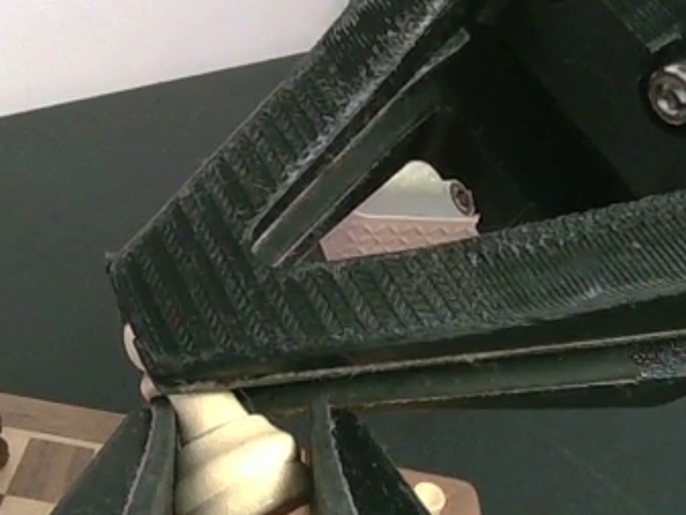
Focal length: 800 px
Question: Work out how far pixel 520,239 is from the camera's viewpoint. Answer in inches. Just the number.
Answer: 3.3

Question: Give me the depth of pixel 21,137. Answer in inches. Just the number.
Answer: 23.6

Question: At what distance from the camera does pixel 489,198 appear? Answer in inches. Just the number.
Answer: 5.0

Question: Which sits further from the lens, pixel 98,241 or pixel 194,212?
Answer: pixel 98,241

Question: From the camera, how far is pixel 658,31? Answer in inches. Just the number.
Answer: 3.5

